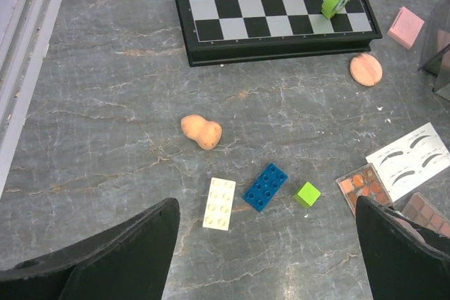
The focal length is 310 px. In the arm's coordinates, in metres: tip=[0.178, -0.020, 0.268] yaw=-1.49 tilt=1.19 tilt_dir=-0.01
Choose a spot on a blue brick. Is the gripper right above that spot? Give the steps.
Blue brick: pixel (264, 188)
Spot straight below the gripper: (222, 238)
Error right in the picture ≈ 0.053 m
Error up in the picture ≈ 0.066 m
Picture right, in the arm's axes = (cos(yaw), sin(yaw)) = (cos(-1.49), sin(-1.49)) = (0.081, -0.997)
Picture up, in the arm's axes = (-sin(yaw), cos(yaw)) = (0.997, 0.081)
Move = error right × picture right + error up × picture up = 0.053 × (0.081, -0.997) + 0.066 × (0.997, 0.081) = (0.070, -0.047) m
Target = tip + move = (0.178, -0.020) + (0.070, -0.047) = (0.248, -0.067) m
Distance to move = √(0.070² + (-0.047)²) = 0.084 m
Lined up (within 0.02 m)? 0.084 ≥ 0.02, so no
